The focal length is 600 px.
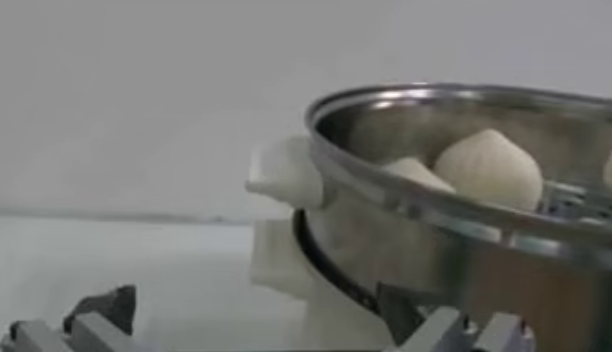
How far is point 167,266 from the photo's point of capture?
2.036 ft

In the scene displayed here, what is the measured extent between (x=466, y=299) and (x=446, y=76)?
0.466 metres

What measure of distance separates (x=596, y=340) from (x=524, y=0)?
0.508m

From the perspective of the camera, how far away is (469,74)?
2.311 ft

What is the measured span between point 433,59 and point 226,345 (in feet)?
1.284

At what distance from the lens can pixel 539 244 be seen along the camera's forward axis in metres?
0.254

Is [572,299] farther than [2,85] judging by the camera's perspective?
No

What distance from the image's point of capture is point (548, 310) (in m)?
0.263

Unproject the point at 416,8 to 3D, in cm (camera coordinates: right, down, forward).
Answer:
(11.9, -18.4, 67.5)

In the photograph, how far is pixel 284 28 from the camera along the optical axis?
26.31 inches

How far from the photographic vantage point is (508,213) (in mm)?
255

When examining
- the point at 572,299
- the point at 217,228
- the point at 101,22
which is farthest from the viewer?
the point at 217,228

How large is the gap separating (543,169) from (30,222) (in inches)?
21.46

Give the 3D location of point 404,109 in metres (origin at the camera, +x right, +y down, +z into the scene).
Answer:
(0.074, -0.052, 0.480)

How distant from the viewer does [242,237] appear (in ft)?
2.303

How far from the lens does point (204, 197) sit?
0.723m

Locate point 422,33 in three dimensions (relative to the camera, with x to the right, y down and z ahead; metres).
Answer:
(0.127, -0.158, 0.685)

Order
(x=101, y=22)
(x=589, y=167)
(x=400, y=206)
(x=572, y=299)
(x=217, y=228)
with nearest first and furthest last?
(x=572, y=299) < (x=400, y=206) < (x=589, y=167) < (x=101, y=22) < (x=217, y=228)

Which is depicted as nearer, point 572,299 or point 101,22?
point 572,299

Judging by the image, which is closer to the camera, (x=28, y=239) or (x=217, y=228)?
(x=28, y=239)

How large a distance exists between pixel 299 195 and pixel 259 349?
0.215 m

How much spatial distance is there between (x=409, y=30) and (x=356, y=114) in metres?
0.268

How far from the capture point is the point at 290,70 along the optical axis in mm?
684
